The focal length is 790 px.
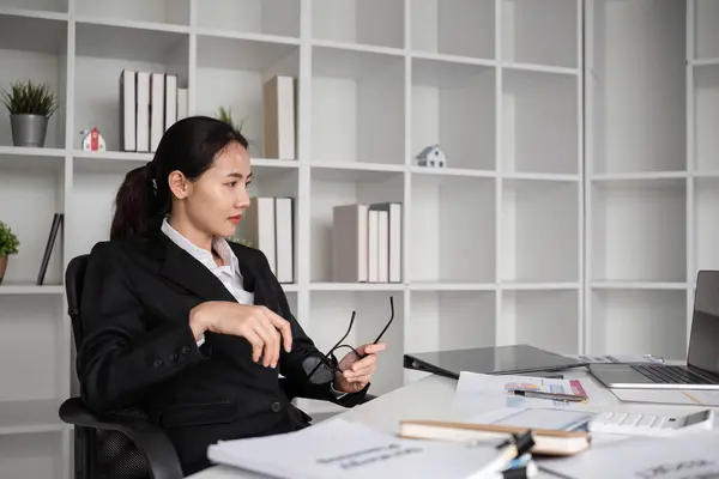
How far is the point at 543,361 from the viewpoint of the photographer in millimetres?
1768

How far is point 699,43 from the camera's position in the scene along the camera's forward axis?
3174 millimetres

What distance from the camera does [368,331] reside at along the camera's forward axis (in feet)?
10.0

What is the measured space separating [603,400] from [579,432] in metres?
0.47

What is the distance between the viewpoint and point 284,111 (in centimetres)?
271

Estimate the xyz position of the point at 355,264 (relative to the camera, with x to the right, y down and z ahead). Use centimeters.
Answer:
(-2, 9, 282)

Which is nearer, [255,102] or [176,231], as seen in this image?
[176,231]

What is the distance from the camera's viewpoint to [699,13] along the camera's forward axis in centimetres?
313

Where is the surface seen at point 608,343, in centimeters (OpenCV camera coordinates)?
(109, 45, 344)

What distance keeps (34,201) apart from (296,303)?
97cm

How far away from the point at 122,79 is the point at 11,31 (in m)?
0.37

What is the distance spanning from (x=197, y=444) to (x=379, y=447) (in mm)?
768

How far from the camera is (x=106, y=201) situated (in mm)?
2805

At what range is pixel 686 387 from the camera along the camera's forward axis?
1464mm

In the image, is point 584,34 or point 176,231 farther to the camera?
point 584,34

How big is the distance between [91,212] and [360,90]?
1147mm

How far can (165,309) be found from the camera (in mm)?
1611

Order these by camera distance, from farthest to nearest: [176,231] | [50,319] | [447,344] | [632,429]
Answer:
[447,344] → [50,319] → [176,231] → [632,429]

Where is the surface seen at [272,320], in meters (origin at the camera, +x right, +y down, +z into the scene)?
(-0.13, 0.12, 1.20)

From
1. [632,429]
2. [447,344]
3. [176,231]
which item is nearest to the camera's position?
[632,429]

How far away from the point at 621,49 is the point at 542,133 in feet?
1.85

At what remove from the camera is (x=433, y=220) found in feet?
10.9

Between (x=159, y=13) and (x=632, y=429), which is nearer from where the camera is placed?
(x=632, y=429)
